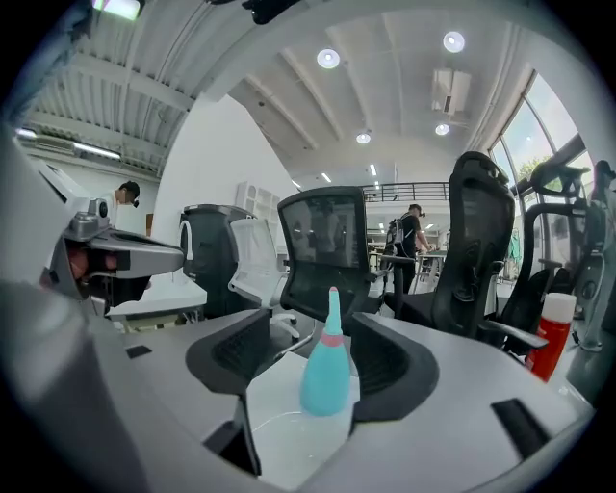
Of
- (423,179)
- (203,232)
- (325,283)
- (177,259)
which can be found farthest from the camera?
(423,179)

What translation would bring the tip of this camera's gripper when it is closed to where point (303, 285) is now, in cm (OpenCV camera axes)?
(-2.3, 18.0, 66.2)

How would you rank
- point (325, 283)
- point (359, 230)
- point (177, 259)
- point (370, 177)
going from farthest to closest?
point (370, 177) → point (325, 283) → point (359, 230) → point (177, 259)

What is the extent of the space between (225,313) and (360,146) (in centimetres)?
678.0

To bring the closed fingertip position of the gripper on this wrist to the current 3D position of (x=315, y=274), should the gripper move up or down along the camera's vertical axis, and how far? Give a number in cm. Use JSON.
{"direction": "down", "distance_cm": 11.5}

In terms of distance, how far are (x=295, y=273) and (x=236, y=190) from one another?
2.448 meters

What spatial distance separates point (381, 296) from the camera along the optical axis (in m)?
0.809

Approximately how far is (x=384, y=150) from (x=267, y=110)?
4820 mm

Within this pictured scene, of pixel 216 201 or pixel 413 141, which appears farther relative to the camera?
pixel 413 141

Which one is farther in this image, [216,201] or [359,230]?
[216,201]

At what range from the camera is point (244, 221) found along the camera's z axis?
35.39 inches

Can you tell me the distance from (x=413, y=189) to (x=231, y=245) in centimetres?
564.5

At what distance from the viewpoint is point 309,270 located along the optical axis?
0.768m

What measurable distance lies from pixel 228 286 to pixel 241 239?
39.6 centimetres

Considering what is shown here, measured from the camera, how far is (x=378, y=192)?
5194 millimetres

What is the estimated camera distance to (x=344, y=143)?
5.524 m

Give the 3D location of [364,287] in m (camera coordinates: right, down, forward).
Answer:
(0.232, 0.189, 0.575)

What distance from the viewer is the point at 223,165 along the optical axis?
2204 millimetres

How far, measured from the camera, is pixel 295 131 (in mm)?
5495

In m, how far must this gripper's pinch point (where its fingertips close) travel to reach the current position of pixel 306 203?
0.576

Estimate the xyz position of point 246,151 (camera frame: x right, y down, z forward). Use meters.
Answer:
(-1.314, -1.920, 2.633)

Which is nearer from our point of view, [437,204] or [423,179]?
[437,204]

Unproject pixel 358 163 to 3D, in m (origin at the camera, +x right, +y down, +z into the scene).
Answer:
(2.087, -3.360, 5.520)

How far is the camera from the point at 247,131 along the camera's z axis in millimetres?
2570

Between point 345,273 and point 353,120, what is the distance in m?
6.475

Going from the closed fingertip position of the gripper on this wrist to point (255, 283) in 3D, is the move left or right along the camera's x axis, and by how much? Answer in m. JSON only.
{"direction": "left", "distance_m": 0.352}

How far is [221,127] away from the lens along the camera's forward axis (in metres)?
1.995
